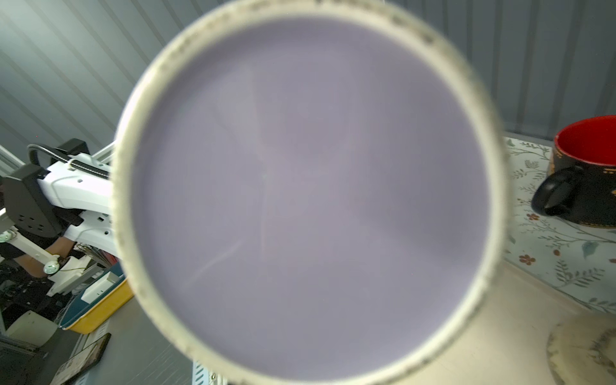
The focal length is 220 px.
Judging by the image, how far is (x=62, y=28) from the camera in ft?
1.475

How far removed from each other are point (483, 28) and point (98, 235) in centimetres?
80.4

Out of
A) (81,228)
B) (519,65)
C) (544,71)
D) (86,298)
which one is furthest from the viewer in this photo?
(86,298)

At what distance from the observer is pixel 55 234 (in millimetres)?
316

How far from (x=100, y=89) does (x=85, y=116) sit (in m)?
0.076

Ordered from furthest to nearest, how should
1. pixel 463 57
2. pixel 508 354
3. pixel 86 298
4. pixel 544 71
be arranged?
pixel 86 298, pixel 463 57, pixel 544 71, pixel 508 354

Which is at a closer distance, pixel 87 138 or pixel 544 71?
pixel 544 71

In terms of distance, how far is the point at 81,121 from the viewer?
0.530 m

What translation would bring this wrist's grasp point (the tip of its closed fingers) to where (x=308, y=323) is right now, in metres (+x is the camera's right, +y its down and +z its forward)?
(0.002, -0.022, -0.045)

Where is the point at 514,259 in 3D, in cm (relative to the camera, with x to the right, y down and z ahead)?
(33.3, 10.2, 33.3)

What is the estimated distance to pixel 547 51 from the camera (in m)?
0.383

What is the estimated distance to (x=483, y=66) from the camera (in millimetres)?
488

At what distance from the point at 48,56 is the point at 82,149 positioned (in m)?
0.322

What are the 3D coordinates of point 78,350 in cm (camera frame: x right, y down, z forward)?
(-67.1, 46.2, 65.8)

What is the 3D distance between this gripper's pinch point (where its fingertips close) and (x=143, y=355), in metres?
0.666

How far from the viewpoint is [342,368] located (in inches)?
1.80

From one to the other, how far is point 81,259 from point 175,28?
3.729ft

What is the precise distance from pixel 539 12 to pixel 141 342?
3.493 ft

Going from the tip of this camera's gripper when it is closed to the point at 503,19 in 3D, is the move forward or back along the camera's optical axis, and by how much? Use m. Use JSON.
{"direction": "forward", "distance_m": 0.318}

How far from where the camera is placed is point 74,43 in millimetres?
465

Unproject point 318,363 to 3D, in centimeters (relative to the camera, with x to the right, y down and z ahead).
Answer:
(0.6, 5.0, 6.6)

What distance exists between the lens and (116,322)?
26.34 inches

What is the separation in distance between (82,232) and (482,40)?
32.48 inches

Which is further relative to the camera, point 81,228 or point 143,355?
point 143,355

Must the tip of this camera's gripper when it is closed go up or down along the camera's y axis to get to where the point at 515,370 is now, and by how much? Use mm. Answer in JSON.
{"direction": "down", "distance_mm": 149}

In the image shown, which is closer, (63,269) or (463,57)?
(463,57)

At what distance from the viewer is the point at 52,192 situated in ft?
0.910
